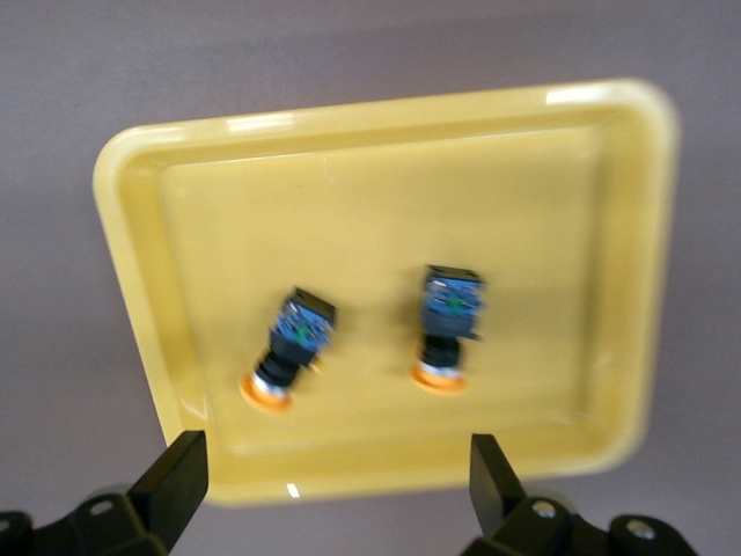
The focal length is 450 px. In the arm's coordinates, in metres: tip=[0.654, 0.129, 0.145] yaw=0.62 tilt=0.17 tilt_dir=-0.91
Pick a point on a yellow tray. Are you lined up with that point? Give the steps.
Yellow tray: at (382, 151)
Where the gripper would land: (353, 304)
Gap right in the picture ≈ 0.020 m
Gap up in the picture ≈ 0.101 m
Picture right, in the arm's axes = (cos(yaw), sin(yaw)) = (cos(0.62), sin(0.62)) = (0.814, 0.581)
Picture up, in the arm's axes = (-sin(yaw), cos(yaw)) = (-0.581, 0.814)
Move = gap right · picture right + gap up · picture up = 0.020 · (0.814, 0.581) + 0.101 · (-0.581, 0.814) = (-0.042, 0.094) m
Goal = tip + move = (0.654, 0.129) + (-0.042, 0.094) = (0.612, 0.223) m
Length of the move = √((-0.042)² + 0.094²) = 0.103 m
Lined up (within 0.02 m)? 0.103 ≥ 0.02, so no
